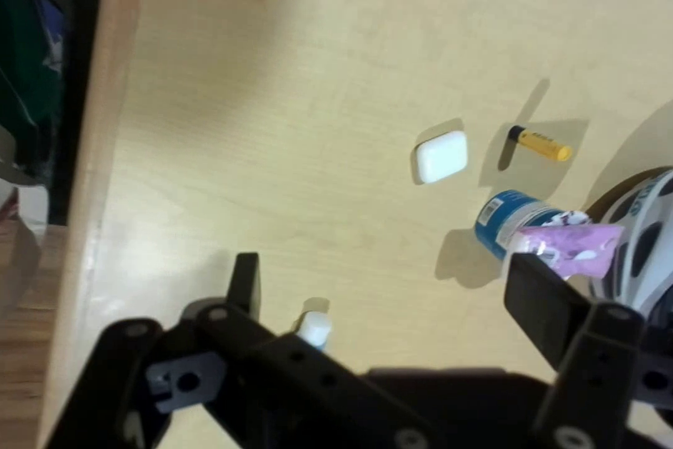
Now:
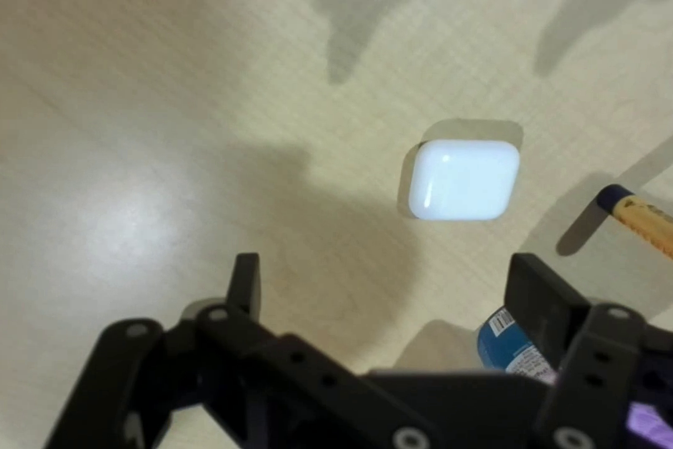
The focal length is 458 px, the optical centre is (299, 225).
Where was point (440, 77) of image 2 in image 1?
[415, 113]
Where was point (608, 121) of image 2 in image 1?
[500, 99]
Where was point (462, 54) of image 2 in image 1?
[421, 99]
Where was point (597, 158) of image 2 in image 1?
[501, 117]
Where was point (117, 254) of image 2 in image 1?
[280, 263]
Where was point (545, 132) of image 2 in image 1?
[472, 116]
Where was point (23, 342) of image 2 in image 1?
hidden
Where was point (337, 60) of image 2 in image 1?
[365, 125]
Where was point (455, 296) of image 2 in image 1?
[456, 213]
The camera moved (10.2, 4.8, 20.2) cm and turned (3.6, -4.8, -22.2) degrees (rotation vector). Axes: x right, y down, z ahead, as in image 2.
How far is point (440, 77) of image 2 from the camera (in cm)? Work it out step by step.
Match in image 1: (415, 113)
Lens distortion: small
Corrected for the turn = (415, 113) rotated by (-3.6, 4.8, 22.2) degrees = (484, 200)
Disparity in y = 200 - 77 = 123 px
Pixels from centre = 200 - 225 = -25 px
Depth = (focal length * move down - pixels from centre * move ahead) / disparity = (458 * 4.8 - (-25) * 20.2) / 123 = (2198.4 - (-505)) / 123 = 2703.4 / 123 = 22.0 cm
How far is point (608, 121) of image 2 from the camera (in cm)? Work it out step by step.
Match in image 1: (500, 99)
Lens distortion: small
Corrected for the turn = (500, 99) rotated by (-3.6, 4.8, 22.2) degrees = (573, 219)
Disparity in y = 219 - 121 = 98 px
Pixels from centre = 219 - 225 = -6 px
Depth = (focal length * move down - pixels from centre * move ahead) / disparity = (458 * 4.8 - (-6) * 20.2) / 98 = (2198.4 - (-121.2)) / 98 = 2319.6 / 98 = 23.7 cm
